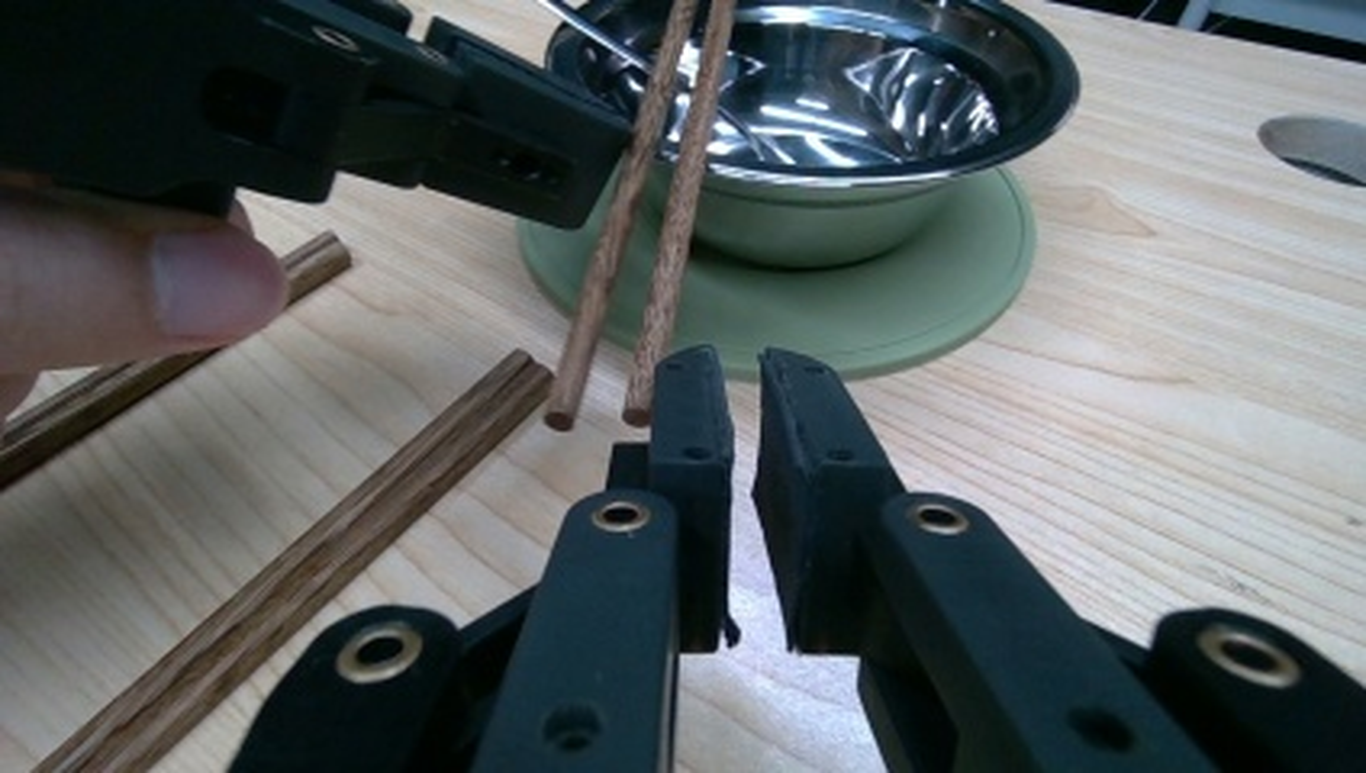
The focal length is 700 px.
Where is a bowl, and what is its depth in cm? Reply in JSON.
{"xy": [890, 95], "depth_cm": 22.3}
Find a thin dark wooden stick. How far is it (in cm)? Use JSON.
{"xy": [684, 188], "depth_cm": 13.6}
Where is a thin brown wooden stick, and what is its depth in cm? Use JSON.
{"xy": [172, 697], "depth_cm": 12.4}
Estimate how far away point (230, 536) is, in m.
0.149
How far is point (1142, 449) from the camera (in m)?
0.161
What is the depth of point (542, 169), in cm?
13.0
